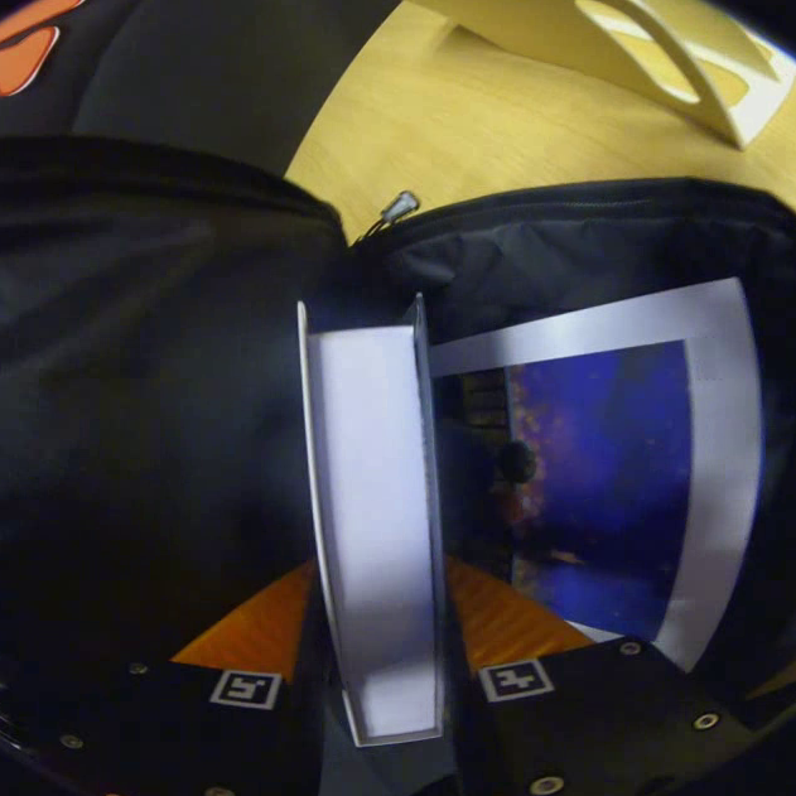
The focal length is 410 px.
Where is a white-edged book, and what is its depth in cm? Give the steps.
Pixel: (372, 502)
Edges: (315, 526), (438, 517)
Size in pixels = sqrt((438 - 315)^2 + (526 - 517)^2) = 123 px
Actual size ≈ 3.6 cm
Distance from the camera = focal length * actual size / size in pixels = 410 * 3.6 / 123 = 12.0 cm
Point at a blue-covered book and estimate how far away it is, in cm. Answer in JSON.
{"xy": [628, 464], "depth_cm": 12.1}
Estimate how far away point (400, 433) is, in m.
0.116
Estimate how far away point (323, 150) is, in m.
0.392
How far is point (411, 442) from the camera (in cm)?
11.6
